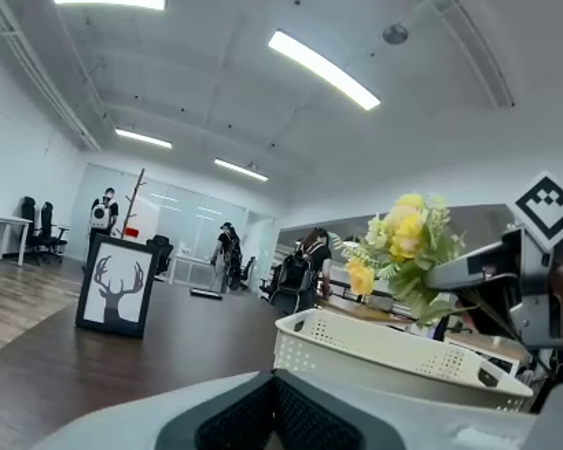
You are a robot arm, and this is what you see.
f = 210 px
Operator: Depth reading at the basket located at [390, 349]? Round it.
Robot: 0.4 metres
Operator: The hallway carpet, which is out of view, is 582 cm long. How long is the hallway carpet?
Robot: The hallway carpet is 582 cm long.
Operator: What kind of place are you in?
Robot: An indoor office or workspace
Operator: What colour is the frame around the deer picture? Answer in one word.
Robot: Black
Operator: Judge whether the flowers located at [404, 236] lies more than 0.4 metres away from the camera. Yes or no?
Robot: No
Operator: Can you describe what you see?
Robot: I see a dark tabletop with a framed deer silhouette, a pale basket and yellow flowers, with several people and office chairs in the room behind.
